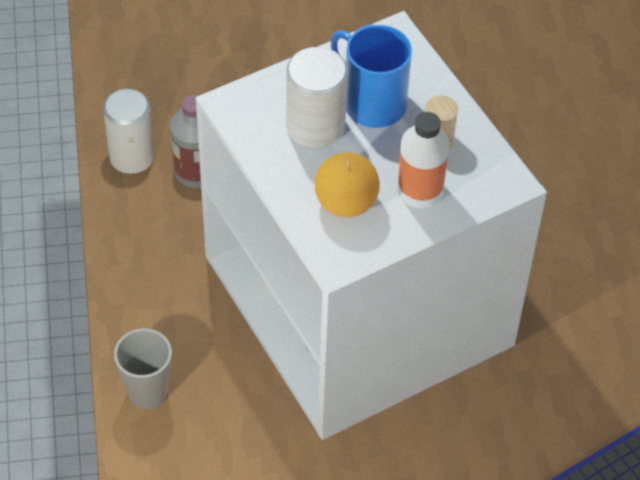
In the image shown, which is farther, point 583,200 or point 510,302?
point 583,200

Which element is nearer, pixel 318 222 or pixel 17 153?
pixel 318 222

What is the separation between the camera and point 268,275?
2.243 metres

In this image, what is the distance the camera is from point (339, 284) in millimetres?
2031

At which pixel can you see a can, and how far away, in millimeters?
(129, 131), 2478 millimeters

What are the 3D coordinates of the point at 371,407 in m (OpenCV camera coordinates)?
(0.069, 0.223, 2.318)

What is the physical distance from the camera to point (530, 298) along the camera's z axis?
2.450m

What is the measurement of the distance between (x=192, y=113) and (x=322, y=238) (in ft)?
1.472

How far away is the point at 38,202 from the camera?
368.3 cm

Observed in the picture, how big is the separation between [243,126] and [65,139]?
1683 mm

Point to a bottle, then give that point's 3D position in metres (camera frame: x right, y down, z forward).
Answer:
[423, 162], at (0.120, -0.090, 2.023)

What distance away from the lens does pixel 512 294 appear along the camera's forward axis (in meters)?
2.280

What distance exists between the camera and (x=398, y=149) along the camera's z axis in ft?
7.046

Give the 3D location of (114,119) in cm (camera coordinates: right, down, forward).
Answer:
(-29.1, -17.1, 246.6)

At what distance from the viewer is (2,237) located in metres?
3.630

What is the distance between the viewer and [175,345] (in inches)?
94.30

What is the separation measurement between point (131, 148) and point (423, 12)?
551mm

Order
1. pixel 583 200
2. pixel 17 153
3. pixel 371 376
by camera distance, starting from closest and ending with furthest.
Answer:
pixel 371 376
pixel 583 200
pixel 17 153

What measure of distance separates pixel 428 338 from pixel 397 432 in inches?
6.06
